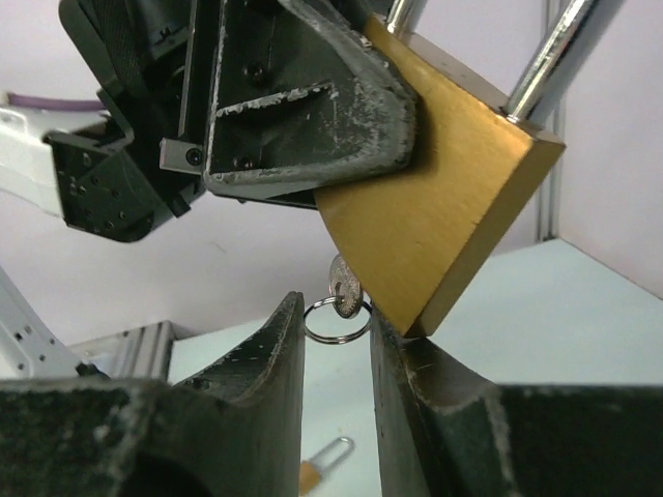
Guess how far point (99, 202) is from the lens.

~0.252 m

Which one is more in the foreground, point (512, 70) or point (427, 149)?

point (427, 149)

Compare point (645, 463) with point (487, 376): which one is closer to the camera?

point (645, 463)

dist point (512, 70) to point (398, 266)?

~0.756 m

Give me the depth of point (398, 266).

~0.095 m

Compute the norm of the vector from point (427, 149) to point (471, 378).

~0.043 m

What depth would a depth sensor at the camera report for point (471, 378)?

~0.078 m

